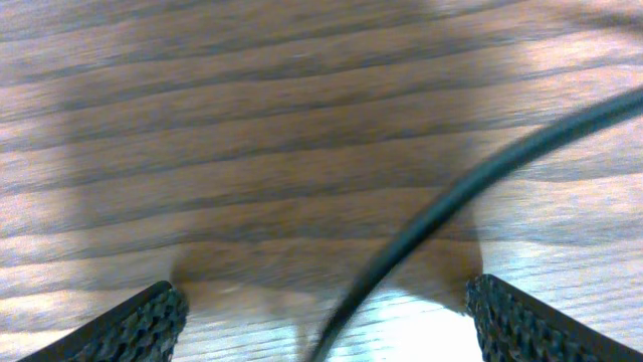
Question: For the log: distance between the surface at (92, 92) and the surface at (395, 262) in centimetres? Roughly is fine. Format: JSON
Answer: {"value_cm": 10}

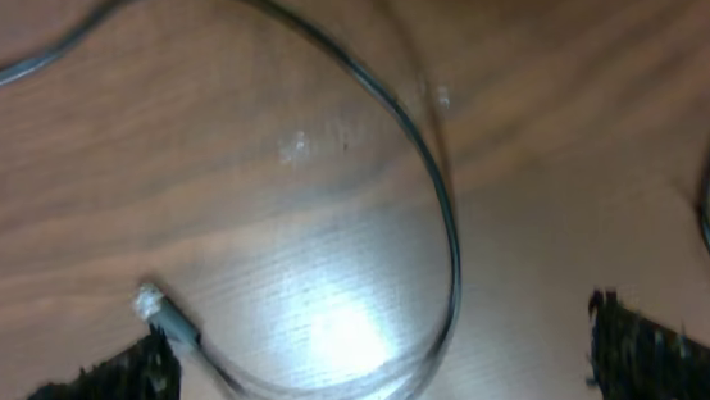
Question: For the log: distance between the surface at (344, 121) and the surface at (276, 203) in centimetres? Roughly is fine. Format: JSON
Answer: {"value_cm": 5}

